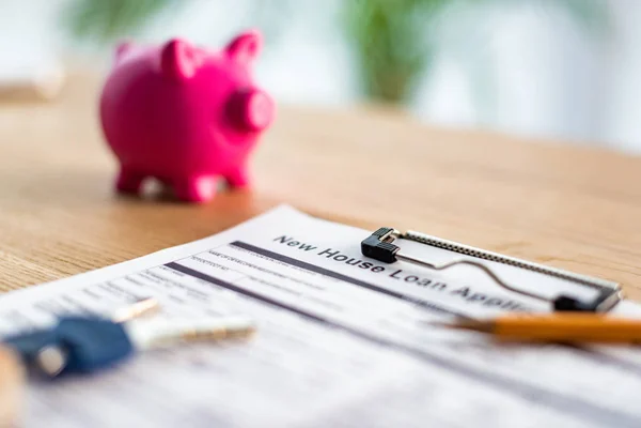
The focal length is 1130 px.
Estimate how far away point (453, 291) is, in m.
0.499
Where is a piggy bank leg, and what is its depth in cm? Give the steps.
Pixel: (196, 188)
Edges: (174, 189), (215, 187)
Apparent size = sqrt((215 - 174)^2 + (189 - 187)^2) = 41 px
True size ≈ 2.2 cm
Depth = focal length * true size / apparent size = 1130 * 2.2 / 41 = 60.6 cm
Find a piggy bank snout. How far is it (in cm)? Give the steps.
Pixel: (251, 109)
Edges: (228, 106), (274, 113)
Apparent size = sqrt((274 - 228)^2 + (113 - 106)^2) = 47 px
True size ≈ 2.4 cm
Depth = focal length * true size / apparent size = 1130 * 2.4 / 47 = 57.7 cm
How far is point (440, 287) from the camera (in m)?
0.503
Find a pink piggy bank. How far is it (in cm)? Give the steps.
Pixel: (184, 115)
Edges: (107, 140), (263, 91)
Apparent size = sqrt((263 - 107)^2 + (140 - 91)^2) = 164 px
True size ≈ 8.6 cm
Depth = focal length * true size / apparent size = 1130 * 8.6 / 164 = 59.3 cm
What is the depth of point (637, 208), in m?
0.648
